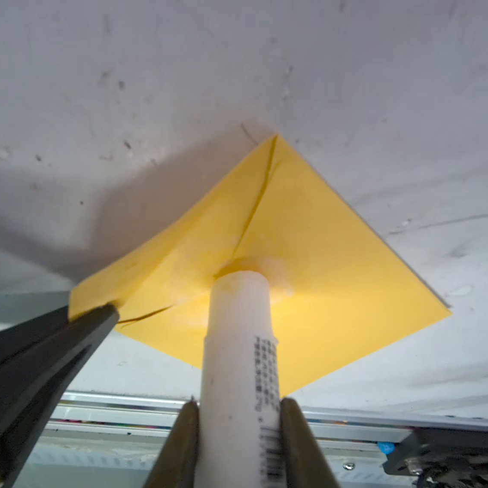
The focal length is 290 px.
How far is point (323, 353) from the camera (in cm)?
15.0
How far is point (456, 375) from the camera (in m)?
0.16
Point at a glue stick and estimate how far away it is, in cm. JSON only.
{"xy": [240, 321], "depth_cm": 9.6}
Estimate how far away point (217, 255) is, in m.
0.11
